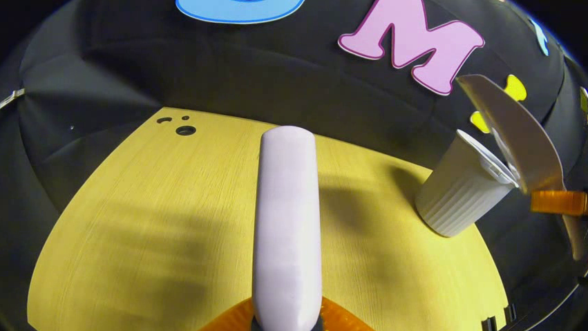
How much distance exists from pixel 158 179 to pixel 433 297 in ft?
1.971

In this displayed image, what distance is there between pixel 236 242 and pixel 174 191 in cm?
16.1

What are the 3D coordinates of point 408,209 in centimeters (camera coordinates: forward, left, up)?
(50.4, -29.7, -11.8)

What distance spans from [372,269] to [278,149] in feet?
1.047

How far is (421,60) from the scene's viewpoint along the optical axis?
1.543ft

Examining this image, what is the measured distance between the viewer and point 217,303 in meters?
0.217

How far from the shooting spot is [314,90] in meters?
0.588

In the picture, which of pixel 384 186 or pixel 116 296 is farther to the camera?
pixel 384 186

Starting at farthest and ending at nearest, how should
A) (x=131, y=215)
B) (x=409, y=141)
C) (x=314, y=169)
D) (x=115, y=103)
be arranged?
(x=409, y=141), (x=115, y=103), (x=131, y=215), (x=314, y=169)

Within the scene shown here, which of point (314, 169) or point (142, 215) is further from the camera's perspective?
point (142, 215)

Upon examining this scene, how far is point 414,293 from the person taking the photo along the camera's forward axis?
29.5 cm

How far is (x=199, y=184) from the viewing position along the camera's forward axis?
0.388m

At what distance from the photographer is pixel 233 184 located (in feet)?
1.356

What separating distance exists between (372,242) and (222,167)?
0.349 metres

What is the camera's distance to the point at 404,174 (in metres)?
0.658

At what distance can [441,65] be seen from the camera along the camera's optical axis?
1.520 ft

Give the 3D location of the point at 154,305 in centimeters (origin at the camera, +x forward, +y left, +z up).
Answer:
(18.2, 17.8, -19.3)

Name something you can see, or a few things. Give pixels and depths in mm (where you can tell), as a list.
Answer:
- dustpan (517, 131)
- small broom (285, 220): 113 mm
- yellow desktop (154, 234): 272 mm
- bin (461, 194): 401 mm
